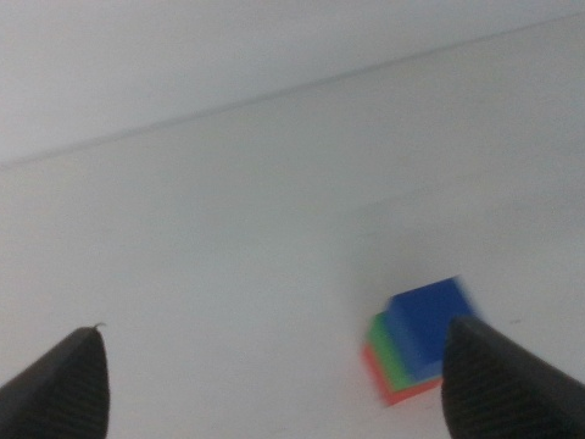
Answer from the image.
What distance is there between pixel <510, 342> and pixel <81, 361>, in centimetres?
7.7
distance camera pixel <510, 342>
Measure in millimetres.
101
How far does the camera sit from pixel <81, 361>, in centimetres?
9.8
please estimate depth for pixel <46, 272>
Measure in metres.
0.563
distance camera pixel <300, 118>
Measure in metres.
0.657
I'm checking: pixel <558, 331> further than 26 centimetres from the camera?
yes
